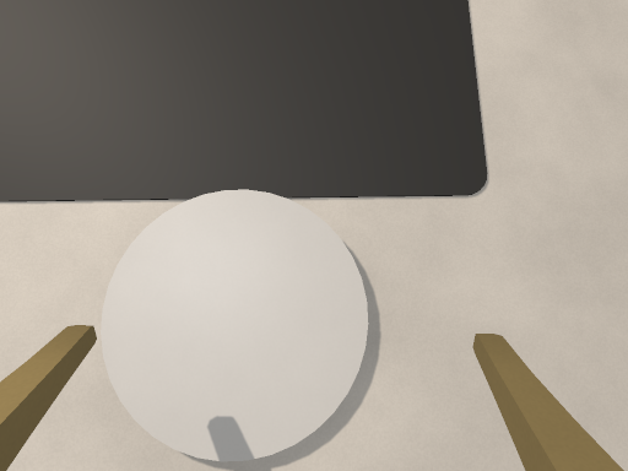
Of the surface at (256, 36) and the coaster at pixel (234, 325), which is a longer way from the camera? The surface at (256, 36).
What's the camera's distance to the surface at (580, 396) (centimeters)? About 14.0 cm.
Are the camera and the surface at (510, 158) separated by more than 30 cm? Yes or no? No.
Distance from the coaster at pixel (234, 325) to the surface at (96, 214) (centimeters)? About 6.7 cm.
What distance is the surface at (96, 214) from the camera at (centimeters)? About 15.2 cm.
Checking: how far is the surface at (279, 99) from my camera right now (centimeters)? About 16.1 cm.
